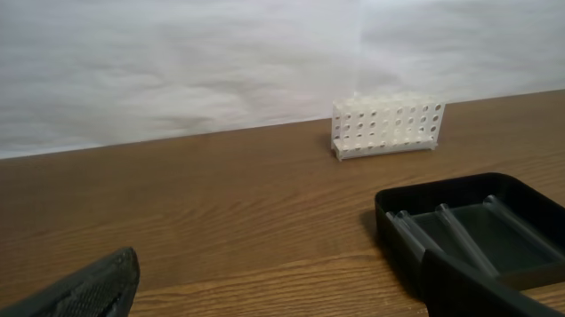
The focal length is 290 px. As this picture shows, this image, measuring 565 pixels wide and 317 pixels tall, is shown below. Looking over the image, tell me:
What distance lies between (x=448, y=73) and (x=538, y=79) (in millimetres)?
255

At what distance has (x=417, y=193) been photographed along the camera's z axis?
349 millimetres

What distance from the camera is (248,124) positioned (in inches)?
25.07

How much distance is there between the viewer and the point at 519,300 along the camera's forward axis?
66 mm

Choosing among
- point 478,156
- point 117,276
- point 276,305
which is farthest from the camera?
point 478,156

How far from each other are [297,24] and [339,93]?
173 millimetres

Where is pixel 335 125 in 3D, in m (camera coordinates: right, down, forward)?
(0.089, -0.055, 0.482)

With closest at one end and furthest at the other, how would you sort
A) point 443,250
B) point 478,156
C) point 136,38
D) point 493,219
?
point 443,250, point 493,219, point 478,156, point 136,38

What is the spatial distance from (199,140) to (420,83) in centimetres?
51.0

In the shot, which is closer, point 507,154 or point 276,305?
point 276,305

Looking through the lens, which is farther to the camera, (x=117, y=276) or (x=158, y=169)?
(x=158, y=169)

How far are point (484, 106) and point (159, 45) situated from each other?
716 millimetres

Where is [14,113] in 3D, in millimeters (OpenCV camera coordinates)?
(-514, -87, 540)

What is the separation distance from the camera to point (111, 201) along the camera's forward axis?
42.6cm

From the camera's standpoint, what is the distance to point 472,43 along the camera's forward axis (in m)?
0.64

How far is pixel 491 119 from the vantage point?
1.998 ft

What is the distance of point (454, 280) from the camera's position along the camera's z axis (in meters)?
0.08

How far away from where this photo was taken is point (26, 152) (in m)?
0.58

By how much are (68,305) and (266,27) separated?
558mm

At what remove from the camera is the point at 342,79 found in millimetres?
624

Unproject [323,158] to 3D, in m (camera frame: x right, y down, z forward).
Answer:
(0.071, 0.000, 0.504)

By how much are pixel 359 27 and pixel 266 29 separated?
0.19 m

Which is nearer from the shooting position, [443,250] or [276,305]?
[276,305]
